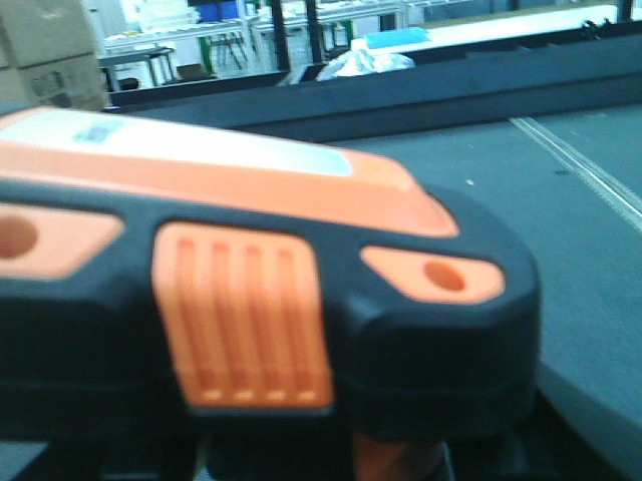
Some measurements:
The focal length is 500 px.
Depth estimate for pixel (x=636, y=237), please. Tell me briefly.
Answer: I'd say 37.7 cm.
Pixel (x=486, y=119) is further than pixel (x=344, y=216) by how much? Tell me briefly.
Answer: Pixel (x=486, y=119) is 62.6 cm farther back.
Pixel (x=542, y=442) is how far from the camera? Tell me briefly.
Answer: I'd estimate 7.7 cm.
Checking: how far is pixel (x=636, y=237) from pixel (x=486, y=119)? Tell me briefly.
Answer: About 35.7 cm, straight-line.
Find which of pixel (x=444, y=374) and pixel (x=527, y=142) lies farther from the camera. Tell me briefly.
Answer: Pixel (x=527, y=142) is the more distant one.
